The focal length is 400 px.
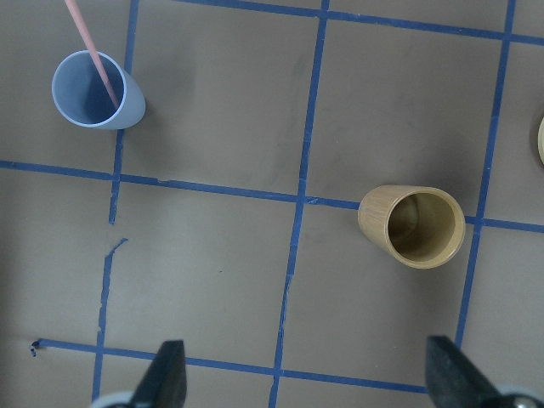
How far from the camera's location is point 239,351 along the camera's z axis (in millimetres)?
539

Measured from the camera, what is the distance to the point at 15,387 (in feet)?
1.803

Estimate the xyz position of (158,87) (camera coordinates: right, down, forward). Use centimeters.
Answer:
(-15.0, -15.1, 51.4)

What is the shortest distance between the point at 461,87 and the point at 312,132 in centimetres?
19.9

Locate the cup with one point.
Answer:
(96, 89)

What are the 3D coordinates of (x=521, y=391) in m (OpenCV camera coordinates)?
(0.339, 0.256, 0.536)

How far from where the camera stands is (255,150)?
518mm

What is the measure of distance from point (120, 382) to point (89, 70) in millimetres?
410

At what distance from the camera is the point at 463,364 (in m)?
0.122

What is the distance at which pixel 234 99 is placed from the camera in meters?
0.513

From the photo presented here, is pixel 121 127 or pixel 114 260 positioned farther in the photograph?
pixel 114 260

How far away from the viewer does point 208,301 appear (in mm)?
535

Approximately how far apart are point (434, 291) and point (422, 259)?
144 millimetres

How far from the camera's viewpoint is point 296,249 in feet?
1.729

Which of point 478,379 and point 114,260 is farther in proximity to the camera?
point 114,260

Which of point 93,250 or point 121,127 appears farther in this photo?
point 93,250

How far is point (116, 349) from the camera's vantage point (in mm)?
543

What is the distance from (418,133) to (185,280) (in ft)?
1.193
